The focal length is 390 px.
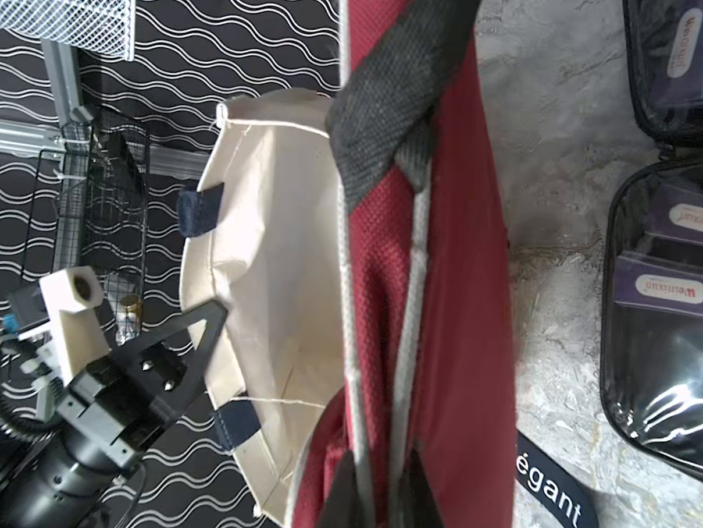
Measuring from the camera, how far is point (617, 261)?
0.774 feet

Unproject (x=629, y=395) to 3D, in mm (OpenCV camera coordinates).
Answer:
(175, 77, 228)

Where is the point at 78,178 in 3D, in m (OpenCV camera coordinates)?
(-0.460, -0.137, 0.723)

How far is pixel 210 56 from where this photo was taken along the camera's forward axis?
608 mm

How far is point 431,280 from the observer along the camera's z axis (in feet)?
0.28

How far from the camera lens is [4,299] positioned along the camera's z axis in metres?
0.66

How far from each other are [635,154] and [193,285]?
0.35m

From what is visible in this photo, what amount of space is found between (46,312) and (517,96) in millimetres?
422

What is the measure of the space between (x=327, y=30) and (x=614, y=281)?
1.679 ft

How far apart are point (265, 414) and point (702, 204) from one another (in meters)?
0.35

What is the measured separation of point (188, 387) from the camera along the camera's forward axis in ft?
1.10

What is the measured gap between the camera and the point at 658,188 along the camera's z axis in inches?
8.68

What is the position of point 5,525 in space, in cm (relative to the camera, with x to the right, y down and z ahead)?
(-24.4, 17.5, 31.3)

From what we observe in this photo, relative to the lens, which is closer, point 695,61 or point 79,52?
point 695,61

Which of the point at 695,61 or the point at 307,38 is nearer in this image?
the point at 695,61

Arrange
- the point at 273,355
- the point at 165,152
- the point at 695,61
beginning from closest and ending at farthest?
the point at 695,61, the point at 273,355, the point at 165,152

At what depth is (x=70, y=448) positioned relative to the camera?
0.31m

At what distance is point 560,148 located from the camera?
307mm

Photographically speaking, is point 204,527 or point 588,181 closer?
point 588,181

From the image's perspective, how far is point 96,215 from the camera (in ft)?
2.42

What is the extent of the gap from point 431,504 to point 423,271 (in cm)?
4.1

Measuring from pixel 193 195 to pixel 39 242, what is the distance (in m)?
0.55

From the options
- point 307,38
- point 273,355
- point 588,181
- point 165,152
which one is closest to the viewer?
point 588,181
